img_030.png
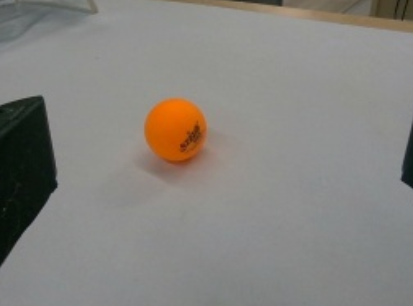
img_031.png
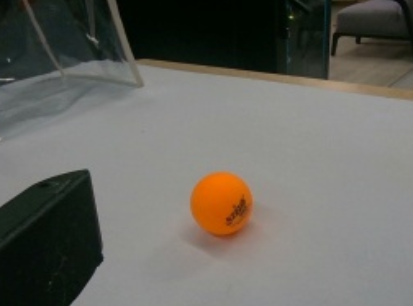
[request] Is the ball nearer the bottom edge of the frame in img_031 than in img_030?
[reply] yes
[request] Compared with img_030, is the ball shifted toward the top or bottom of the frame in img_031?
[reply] bottom
